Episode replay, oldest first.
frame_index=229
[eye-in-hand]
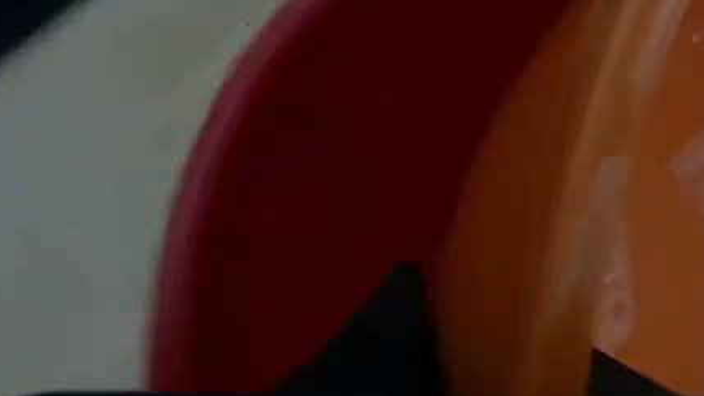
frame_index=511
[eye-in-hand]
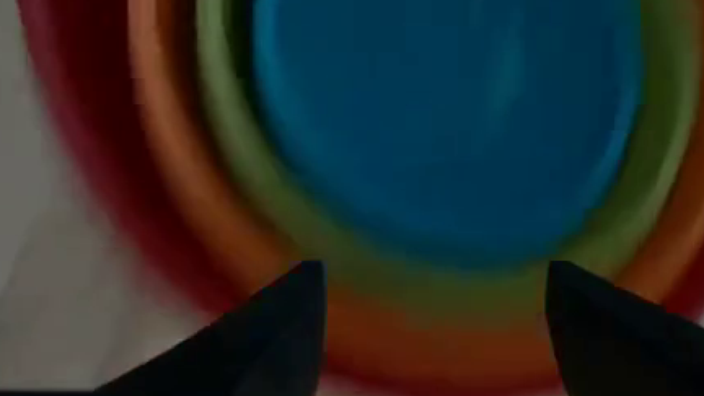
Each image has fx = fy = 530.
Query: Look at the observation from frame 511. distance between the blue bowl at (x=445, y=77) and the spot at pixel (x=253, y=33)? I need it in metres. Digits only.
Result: 0.070
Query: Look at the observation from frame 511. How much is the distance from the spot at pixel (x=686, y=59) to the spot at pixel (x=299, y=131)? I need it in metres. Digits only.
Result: 0.149
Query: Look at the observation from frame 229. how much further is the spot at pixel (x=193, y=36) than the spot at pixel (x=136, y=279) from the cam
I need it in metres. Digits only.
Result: 0.048
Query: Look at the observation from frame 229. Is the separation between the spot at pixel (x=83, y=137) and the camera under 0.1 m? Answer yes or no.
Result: no
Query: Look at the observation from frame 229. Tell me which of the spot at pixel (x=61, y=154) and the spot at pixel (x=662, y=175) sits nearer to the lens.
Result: spot at pixel (x=662, y=175)
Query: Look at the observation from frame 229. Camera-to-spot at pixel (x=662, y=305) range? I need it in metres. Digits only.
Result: 0.134
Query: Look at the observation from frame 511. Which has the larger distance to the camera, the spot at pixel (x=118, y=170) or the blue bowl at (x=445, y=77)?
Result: blue bowl at (x=445, y=77)
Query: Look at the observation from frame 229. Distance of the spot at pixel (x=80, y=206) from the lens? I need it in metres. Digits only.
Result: 0.207
